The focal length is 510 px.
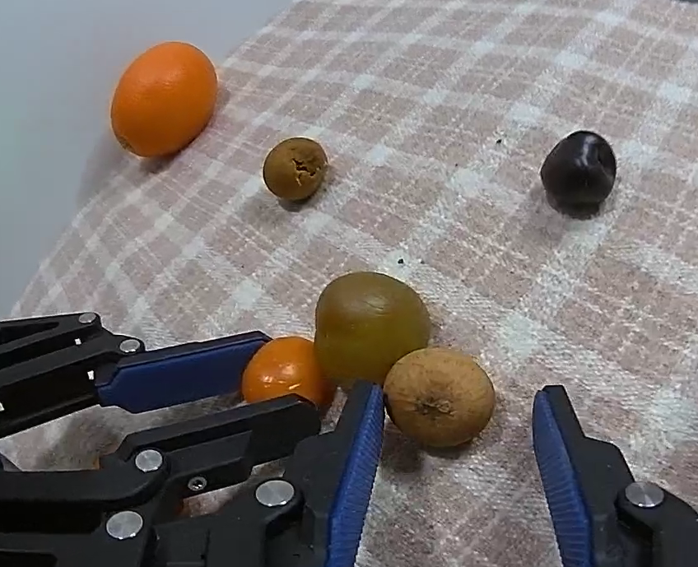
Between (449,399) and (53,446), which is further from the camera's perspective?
(53,446)

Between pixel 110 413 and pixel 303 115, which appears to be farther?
pixel 303 115

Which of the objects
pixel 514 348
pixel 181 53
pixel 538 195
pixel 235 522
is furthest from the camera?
pixel 181 53

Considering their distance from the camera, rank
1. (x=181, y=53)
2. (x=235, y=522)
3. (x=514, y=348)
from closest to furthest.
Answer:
(x=235, y=522) < (x=514, y=348) < (x=181, y=53)

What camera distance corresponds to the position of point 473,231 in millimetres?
161

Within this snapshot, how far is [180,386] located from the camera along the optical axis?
0.150 meters

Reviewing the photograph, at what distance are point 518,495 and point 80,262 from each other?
0.904ft

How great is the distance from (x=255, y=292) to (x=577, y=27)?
0.182 metres

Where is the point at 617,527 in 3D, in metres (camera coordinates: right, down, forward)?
(0.040, 0.039, 0.065)

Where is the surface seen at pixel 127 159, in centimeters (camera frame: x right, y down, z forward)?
(-16.5, -8.7, 33.7)

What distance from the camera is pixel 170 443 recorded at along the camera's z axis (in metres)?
0.117

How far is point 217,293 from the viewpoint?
7.96 inches

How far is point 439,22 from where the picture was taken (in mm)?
247

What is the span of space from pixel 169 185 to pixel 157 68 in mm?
71

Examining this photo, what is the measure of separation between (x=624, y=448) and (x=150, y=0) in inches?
14.87

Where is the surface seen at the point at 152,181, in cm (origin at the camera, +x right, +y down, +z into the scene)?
(-12.4, -6.1, 29.4)

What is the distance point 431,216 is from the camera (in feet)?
0.565

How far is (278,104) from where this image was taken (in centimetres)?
27.2

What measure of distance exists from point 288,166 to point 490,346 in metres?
0.109

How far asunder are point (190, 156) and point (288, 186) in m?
0.118

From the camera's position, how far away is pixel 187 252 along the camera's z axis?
9.01 inches

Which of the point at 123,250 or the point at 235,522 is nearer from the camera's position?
the point at 235,522

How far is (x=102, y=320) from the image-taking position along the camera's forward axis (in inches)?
9.19
